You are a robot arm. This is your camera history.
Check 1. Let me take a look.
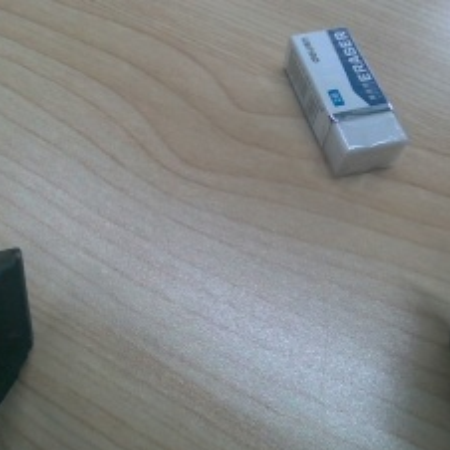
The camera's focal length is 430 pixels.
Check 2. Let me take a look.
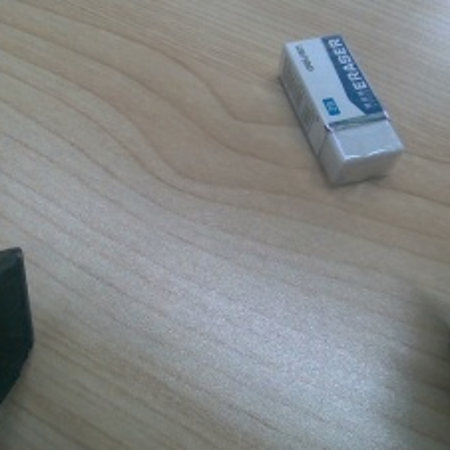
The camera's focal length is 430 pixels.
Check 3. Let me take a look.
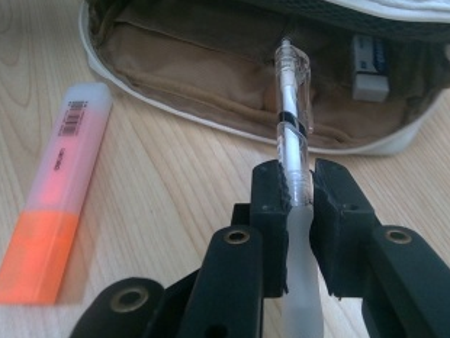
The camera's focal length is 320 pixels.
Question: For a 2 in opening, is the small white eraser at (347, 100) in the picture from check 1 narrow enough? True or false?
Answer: True

